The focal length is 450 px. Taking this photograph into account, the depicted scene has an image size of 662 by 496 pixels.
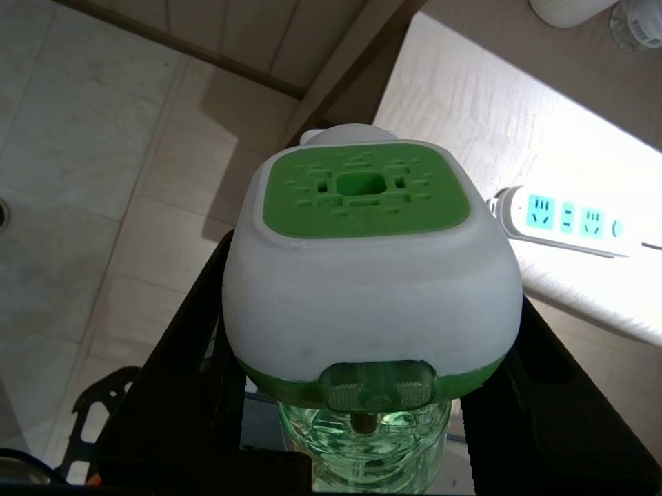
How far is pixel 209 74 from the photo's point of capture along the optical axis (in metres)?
1.077

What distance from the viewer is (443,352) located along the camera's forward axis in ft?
0.256

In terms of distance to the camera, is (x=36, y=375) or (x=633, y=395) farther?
(x=633, y=395)

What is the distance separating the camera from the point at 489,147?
47.1cm

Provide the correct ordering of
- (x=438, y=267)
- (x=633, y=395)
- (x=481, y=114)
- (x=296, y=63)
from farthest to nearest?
(x=633, y=395) → (x=296, y=63) → (x=481, y=114) → (x=438, y=267)

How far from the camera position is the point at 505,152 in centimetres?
47.7

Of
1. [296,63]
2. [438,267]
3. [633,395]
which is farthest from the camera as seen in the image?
[633,395]

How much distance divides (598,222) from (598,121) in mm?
131

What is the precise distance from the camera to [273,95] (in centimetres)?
112.1

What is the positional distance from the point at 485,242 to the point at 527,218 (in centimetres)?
41.1

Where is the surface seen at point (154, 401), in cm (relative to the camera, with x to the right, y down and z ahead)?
(-3.1, 2.7, 7.8)

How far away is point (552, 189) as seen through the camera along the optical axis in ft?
1.618

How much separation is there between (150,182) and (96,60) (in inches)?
11.59

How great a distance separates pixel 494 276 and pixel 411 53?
0.424 meters

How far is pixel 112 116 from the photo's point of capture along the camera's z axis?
102.4 centimetres

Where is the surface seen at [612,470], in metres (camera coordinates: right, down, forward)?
(0.043, 0.034, 0.070)

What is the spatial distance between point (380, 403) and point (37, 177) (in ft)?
3.789

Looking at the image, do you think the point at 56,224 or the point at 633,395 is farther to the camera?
the point at 633,395

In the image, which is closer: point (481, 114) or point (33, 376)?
point (481, 114)

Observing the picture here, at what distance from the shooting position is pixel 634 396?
5.055ft

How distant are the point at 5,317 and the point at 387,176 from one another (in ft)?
3.985

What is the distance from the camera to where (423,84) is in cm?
45.2

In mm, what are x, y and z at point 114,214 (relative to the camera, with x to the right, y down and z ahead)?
(-516, -79, 1049)
